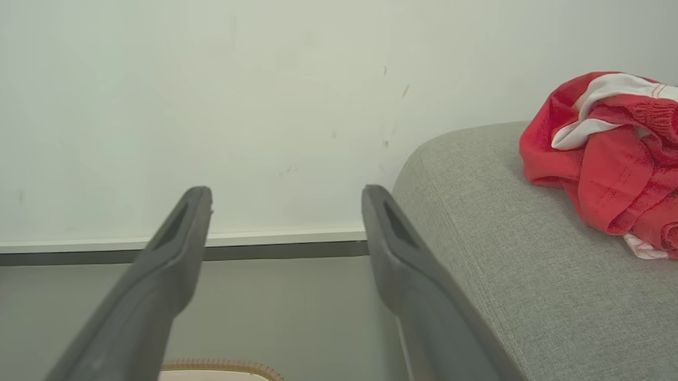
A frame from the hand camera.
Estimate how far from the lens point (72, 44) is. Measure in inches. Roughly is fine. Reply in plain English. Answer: As far as I can tell, point (72, 44) is 22 inches from the camera.
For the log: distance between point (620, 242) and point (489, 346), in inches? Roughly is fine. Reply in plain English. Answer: The Euclidean distance from point (620, 242) to point (489, 346) measures 12 inches.
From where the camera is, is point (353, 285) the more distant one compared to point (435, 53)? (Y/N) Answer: Y
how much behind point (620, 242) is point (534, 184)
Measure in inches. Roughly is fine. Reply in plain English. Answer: With point (620, 242) set to zero depth, point (534, 184) sits at 3 inches.
